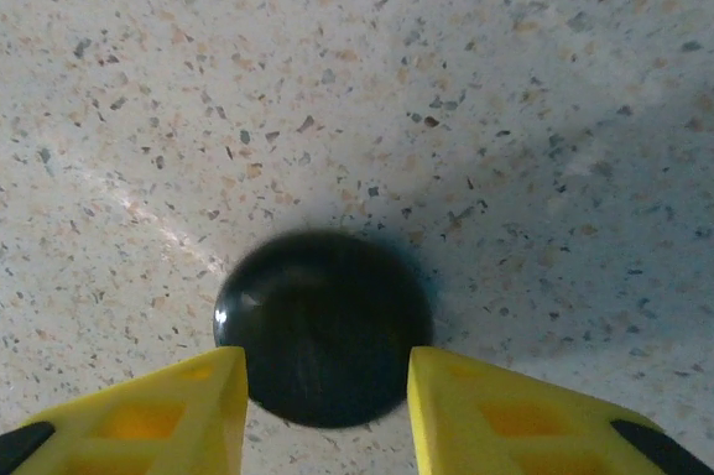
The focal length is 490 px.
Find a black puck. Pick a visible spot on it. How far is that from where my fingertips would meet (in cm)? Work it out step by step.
Where the fingertips would meet: pixel (327, 370), depth ≈ 9.3 cm
Black puck: pixel (327, 312), depth ≈ 9.7 cm
Forward = object depth - fingertip depth = 9.7 - 9.3 = 0.4 cm
Right of the fingertips ≈ 0.0 cm
Down from the fingertips ≈ -1.0 cm
Distance = √(forward² + right² + down²) = √(0.4² + 0.0² + (-1.0)²) = 1.1 cm
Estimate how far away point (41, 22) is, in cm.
12.1
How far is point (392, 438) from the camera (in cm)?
12.8
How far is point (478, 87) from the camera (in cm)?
10.1
